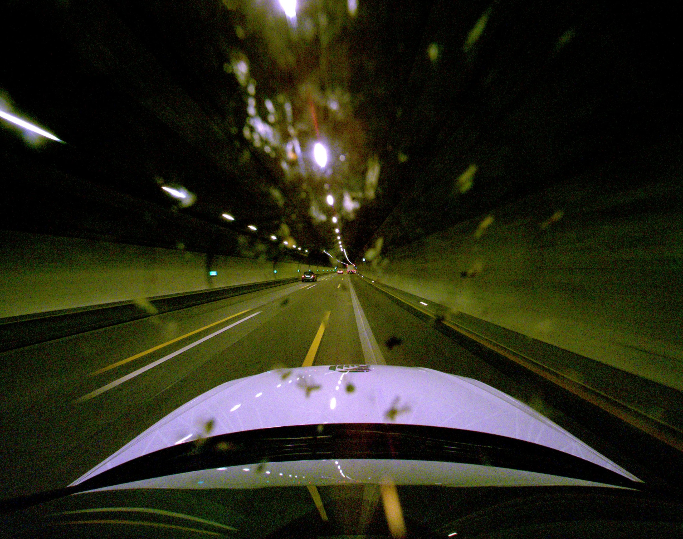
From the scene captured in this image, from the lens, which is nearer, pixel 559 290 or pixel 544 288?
pixel 559 290

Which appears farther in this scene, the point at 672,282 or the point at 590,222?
the point at 590,222

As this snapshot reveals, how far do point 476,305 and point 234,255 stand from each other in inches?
959

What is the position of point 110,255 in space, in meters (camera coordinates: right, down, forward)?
(-11.70, -0.59, 12.66)

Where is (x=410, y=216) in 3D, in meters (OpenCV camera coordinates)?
(3.27, -2.60, 13.06)

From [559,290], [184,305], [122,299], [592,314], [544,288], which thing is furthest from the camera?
[122,299]

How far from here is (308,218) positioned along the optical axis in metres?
18.7

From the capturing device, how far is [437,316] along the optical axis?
8061 mm

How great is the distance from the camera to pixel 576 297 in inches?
175

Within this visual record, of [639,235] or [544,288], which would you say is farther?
[544,288]

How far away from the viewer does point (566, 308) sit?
4582 mm

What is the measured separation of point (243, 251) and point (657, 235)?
29.2 metres

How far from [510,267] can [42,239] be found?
16.0 m

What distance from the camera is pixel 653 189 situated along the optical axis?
10.9 ft

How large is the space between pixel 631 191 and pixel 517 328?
3090 mm

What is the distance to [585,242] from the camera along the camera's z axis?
433 centimetres

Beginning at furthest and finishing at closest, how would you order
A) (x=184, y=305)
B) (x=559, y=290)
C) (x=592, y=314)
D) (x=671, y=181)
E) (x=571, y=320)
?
(x=184, y=305) > (x=559, y=290) > (x=571, y=320) > (x=592, y=314) > (x=671, y=181)

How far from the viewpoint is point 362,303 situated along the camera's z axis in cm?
1156

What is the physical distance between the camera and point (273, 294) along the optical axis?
17.3 meters

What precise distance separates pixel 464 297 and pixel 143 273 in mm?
16898

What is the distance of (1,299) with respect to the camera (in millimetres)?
8626

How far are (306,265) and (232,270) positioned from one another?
48700 millimetres

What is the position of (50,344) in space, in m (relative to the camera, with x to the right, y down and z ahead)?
(-6.33, 1.63, 5.48)
